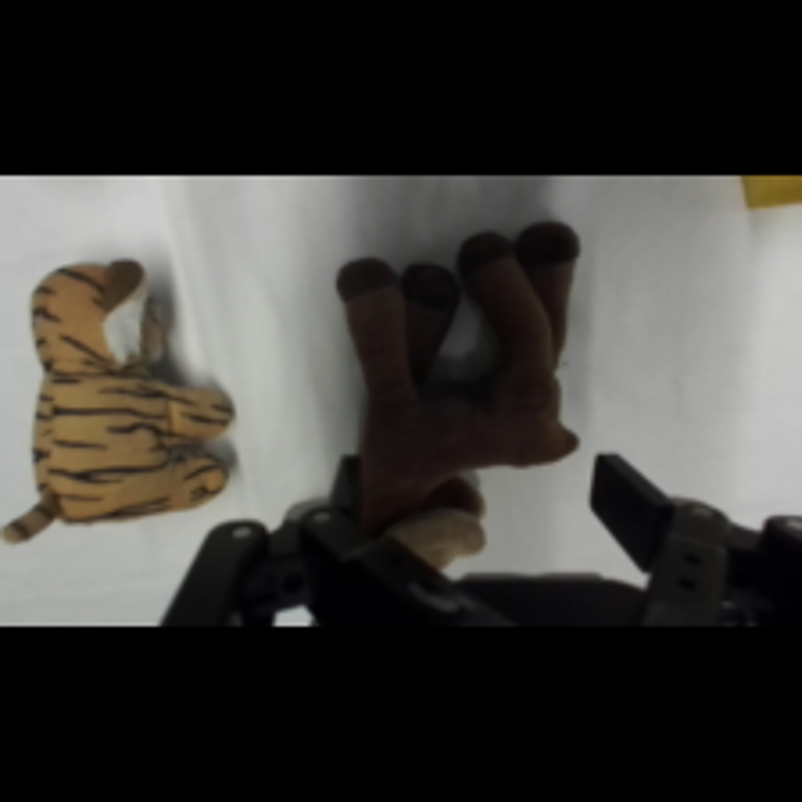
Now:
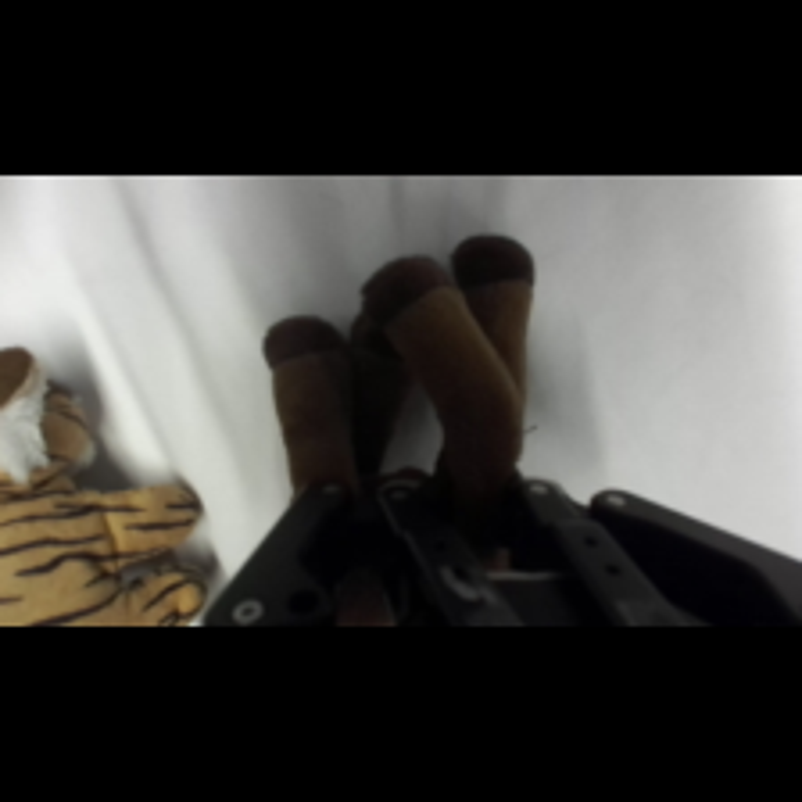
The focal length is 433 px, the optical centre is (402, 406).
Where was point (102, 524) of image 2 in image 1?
[166, 408]
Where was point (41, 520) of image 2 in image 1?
[127, 394]
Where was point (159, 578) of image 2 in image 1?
[195, 459]
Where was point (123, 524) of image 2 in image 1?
[180, 411]
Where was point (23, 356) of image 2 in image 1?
[136, 268]
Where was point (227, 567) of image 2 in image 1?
[244, 465]
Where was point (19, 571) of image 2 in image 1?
[109, 427]
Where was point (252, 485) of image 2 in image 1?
[277, 405]
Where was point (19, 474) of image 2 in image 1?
[120, 356]
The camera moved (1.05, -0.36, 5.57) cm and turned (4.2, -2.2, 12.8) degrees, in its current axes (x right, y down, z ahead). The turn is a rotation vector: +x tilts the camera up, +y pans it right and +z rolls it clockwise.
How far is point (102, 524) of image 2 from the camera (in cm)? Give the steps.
In image 1: (166, 408)
Lens distortion: small
Without the rotation = (166, 408) rotated by (-4.2, 2.2, -12.8) degrees = (195, 489)
Disparity in x = 195 - 102 = 93 px
Pixels from centre = 195 - 402 = -207 px
Depth = (focal length × move right - pixels from centre × move ahead) / disparity = (433 × 1.05 - (-207) × 5.57) / 93 = (454.65 - (-1152.99)) / 93 = 1607.64 / 93 = 17.3 cm
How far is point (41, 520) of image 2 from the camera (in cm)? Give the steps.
In image 1: (127, 394)
Lens distortion: small
Without the rotation = (127, 394) rotated by (-4.2, 2.2, -12.8) degrees = (156, 484)
Disparity in x = 156 - 41 = 115 px
Pixels from centre = 156 - 402 = -246 px
Depth = (focal length × move right - pixels from centre × move ahead) / disparity = (433 × 1.05 - (-246) × 5.57) / 115 = (454.65 - (-1370.22)) / 115 = 1824.87 / 115 = 15.9 cm
